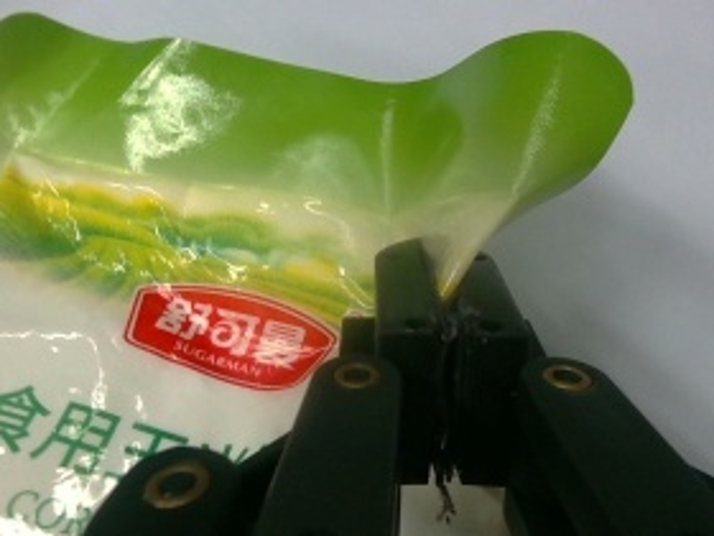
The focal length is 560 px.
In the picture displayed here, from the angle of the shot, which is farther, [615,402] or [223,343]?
[223,343]

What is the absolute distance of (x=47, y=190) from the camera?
0.134 m

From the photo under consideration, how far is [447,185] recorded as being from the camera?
10.6 cm

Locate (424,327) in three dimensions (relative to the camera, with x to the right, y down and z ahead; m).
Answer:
(0.010, 0.009, 0.079)

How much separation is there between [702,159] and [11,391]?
0.590 ft

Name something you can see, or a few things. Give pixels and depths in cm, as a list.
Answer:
- green seal (498, 123): 9.3 cm

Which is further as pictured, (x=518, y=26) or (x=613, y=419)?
(x=518, y=26)

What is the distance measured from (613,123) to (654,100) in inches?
3.53

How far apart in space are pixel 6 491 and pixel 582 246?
139 millimetres

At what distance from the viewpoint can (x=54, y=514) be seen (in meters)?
0.104

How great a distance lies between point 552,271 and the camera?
0.141 meters

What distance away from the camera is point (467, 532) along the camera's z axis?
3.80 inches

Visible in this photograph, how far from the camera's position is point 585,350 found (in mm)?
133

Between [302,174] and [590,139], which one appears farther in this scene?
[302,174]

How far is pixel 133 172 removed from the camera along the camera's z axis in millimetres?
135

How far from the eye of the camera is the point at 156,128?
137mm

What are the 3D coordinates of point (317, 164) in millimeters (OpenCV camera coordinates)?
(-9, -24, 131)

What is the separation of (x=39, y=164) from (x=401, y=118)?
8.9cm
